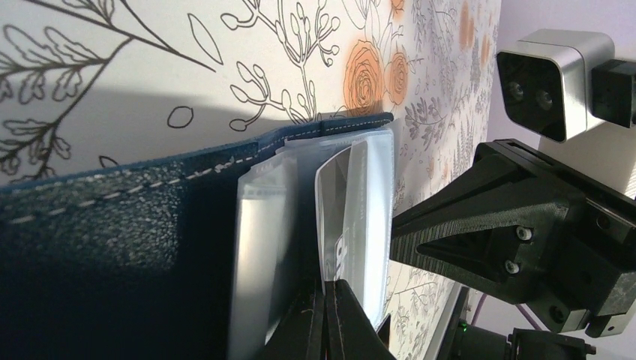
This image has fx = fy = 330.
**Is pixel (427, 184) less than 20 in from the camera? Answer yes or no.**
Yes

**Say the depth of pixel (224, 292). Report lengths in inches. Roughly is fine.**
3 in

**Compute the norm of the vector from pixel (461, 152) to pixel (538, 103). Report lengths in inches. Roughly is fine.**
9 in

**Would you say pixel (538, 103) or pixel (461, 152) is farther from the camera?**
Pixel (461, 152)

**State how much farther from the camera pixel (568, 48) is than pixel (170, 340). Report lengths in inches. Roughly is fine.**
2 in

